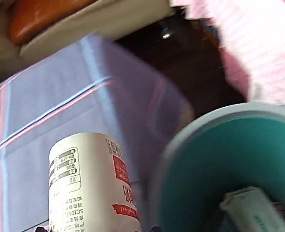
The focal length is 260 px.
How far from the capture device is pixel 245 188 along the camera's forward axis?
41.0 centimetres

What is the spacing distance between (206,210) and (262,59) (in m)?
0.249

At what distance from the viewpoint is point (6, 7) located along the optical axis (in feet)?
3.621

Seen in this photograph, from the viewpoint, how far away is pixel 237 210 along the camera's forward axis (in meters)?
0.381

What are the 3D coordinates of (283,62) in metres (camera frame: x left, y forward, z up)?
(-0.181, 0.294, 0.076)

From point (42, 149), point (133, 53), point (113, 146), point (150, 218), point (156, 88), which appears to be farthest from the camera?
point (133, 53)

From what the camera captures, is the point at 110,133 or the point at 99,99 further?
the point at 99,99

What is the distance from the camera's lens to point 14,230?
0.790 ft

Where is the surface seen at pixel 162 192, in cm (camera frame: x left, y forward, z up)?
(-2.3, 27.8, -8.3)

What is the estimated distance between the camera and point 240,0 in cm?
34.0

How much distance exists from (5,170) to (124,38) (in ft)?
3.490

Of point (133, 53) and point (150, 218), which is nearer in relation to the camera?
point (150, 218)

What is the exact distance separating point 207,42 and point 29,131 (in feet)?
2.245

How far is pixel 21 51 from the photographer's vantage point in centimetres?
95.8

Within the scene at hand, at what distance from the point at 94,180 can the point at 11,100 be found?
1.155 ft

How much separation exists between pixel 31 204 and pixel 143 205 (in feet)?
0.419

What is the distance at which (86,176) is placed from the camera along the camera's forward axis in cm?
11.9

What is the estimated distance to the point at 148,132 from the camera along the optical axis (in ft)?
1.201

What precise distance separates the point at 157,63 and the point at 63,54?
76.5 centimetres

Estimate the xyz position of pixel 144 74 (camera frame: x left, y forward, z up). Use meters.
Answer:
(-0.005, 0.466, 0.074)

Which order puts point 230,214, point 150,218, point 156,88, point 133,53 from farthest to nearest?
point 133,53, point 156,88, point 230,214, point 150,218

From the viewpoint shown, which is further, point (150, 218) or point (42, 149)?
point (42, 149)

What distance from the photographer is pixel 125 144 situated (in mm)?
263
